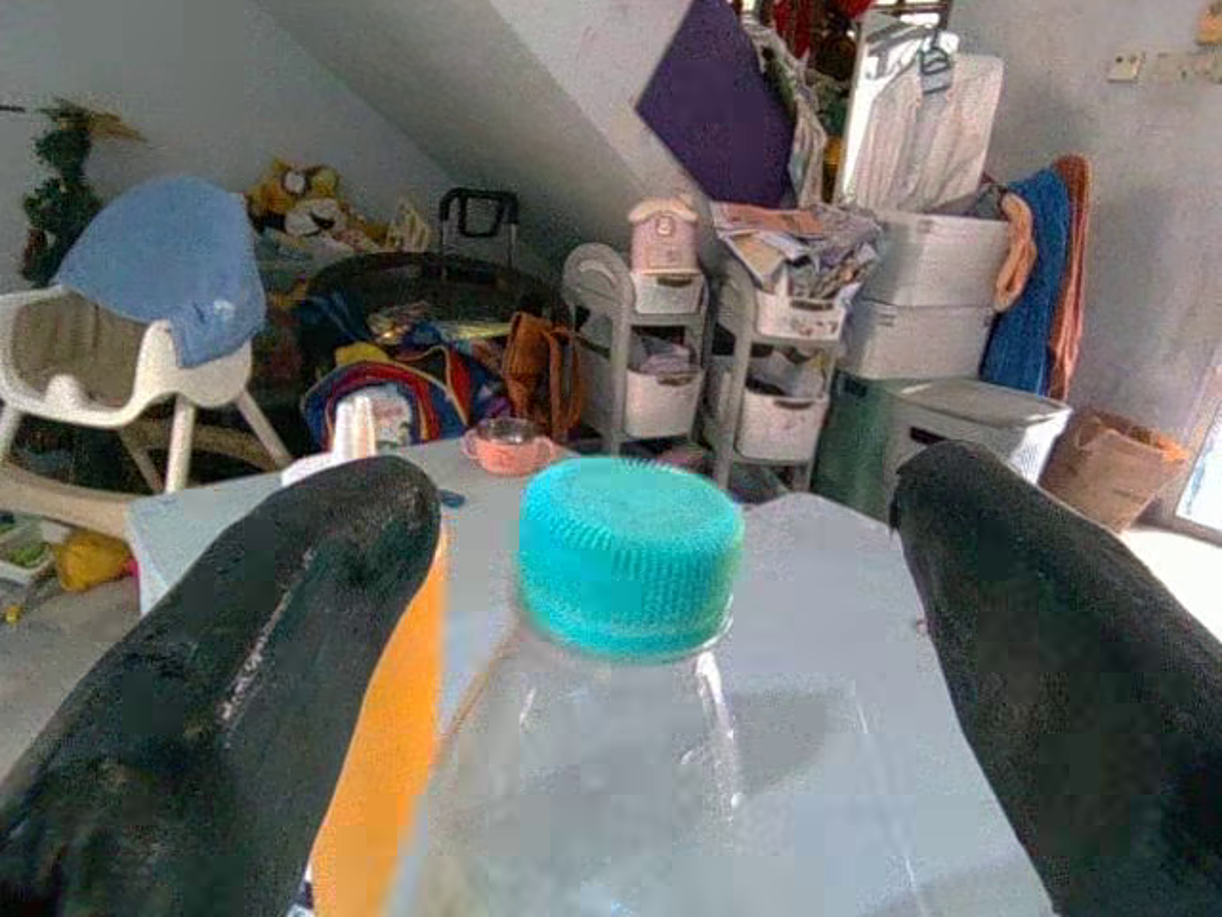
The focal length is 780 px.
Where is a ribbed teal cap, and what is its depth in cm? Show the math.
Location: (629, 556)
Opposite edges: (519, 550), (737, 572)
Span in the image = √((737 - 519)² + (572 - 550)²) = 219 px
True span ≈ 2.7 cm
Depth = focal length · true span / span in the image = 780 · 2.7 / 219 = 9.6 cm
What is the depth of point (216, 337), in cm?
127.2
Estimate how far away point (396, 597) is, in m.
0.088
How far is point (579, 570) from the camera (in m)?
0.090
